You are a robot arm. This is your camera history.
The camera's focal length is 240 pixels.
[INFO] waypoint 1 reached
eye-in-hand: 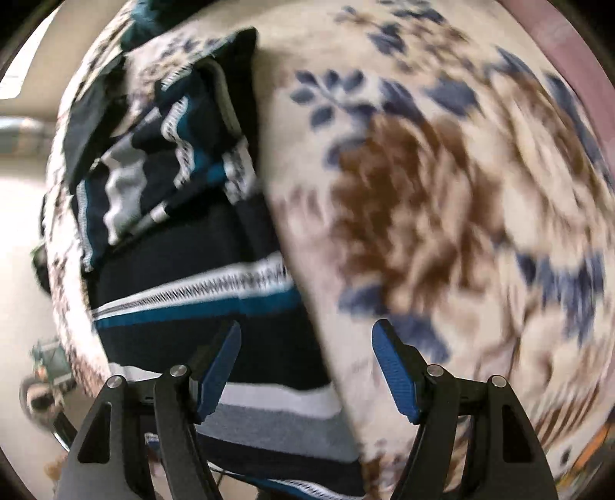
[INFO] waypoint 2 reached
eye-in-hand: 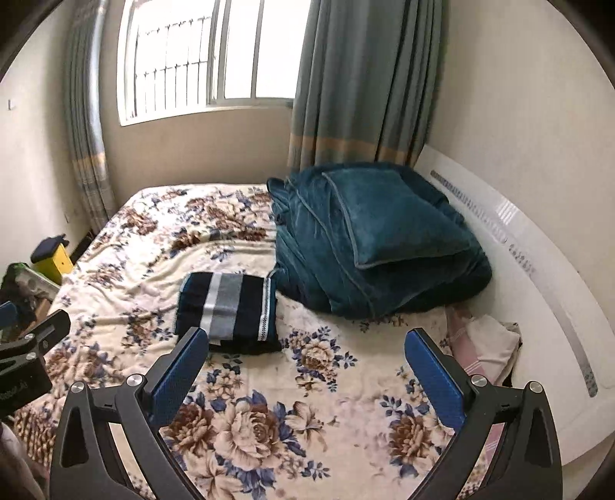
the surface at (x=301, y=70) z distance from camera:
104.1 cm
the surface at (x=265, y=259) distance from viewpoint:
88.6 cm
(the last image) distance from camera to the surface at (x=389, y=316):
74.5 cm
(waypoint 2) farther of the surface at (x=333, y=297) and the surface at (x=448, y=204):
the surface at (x=448, y=204)
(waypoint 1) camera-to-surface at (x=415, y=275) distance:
16.6 cm
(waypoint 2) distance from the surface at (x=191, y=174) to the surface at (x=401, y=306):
154.0 cm
